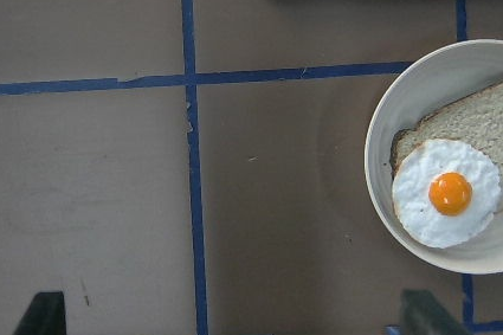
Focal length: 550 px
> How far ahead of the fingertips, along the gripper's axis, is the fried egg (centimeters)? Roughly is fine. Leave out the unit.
30
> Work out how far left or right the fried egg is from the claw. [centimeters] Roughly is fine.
right by 20
